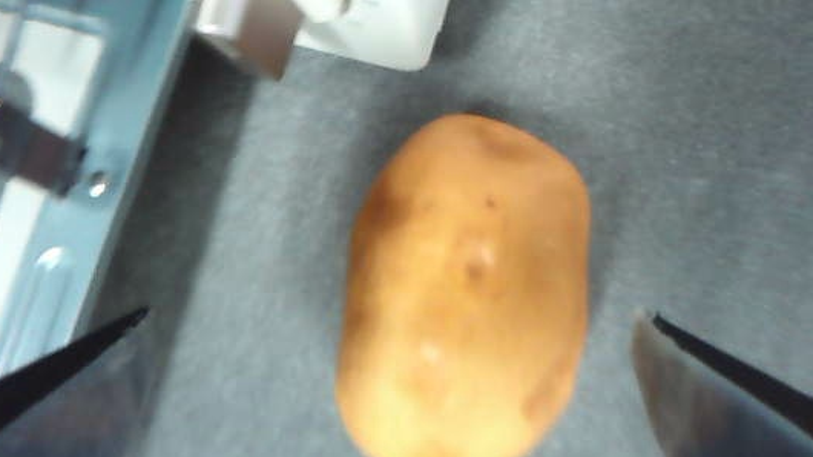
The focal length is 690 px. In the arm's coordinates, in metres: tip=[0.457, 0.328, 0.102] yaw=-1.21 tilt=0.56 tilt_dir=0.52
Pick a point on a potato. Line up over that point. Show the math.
Potato: pixel (467, 292)
Spot straight below the gripper: (418, 324)
Error right in the picture ≈ 0.011 m
Error up in the picture ≈ 0.007 m
Picture right, in the arm's axes = (cos(yaw), sin(yaw)) = (cos(-1.21), sin(-1.21)) = (0.353, -0.936)
Picture up, in the arm's axes = (-sin(yaw), cos(yaw)) = (0.936, 0.353)
Move = error right × picture right + error up × picture up = 0.011 × (0.353, -0.936) + 0.007 × (0.936, 0.353) = (0.010, -0.008) m
New position = tip + move = (0.457, 0.328) + (0.010, -0.008) = (0.467, 0.320) m
Distance to move = √(0.010² + (-0.008)²) = 0.013 m
Lined up already (within 0.02 m)? 0.013 < 0.02, so yes
